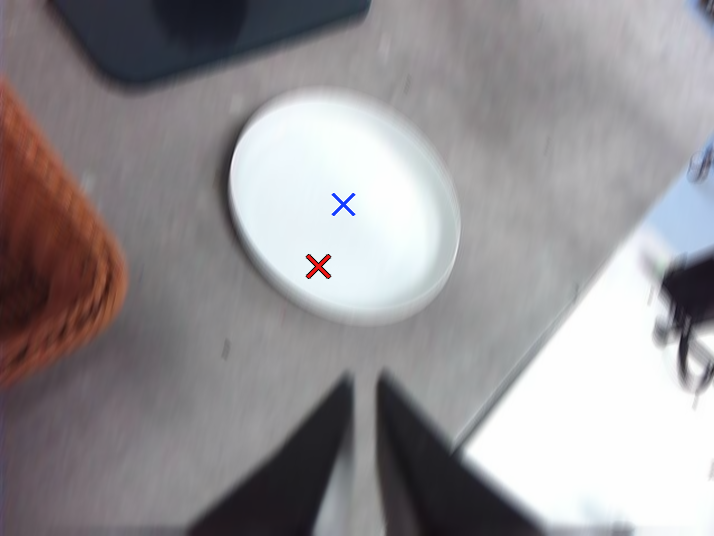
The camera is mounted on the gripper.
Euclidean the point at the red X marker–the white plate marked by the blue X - 58 millimetres.
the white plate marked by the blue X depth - 396 millimetres.
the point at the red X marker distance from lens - 368 millimetres.
